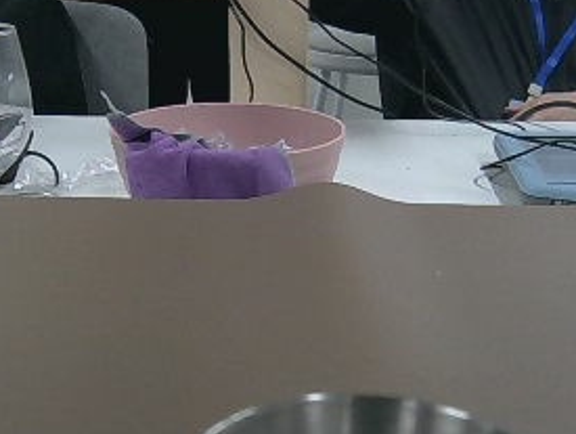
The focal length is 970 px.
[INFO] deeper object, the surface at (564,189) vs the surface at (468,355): the surface at (564,189)
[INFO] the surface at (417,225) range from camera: 560 millimetres
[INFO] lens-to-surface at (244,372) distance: 388 millimetres
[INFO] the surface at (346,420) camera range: 141 millimetres
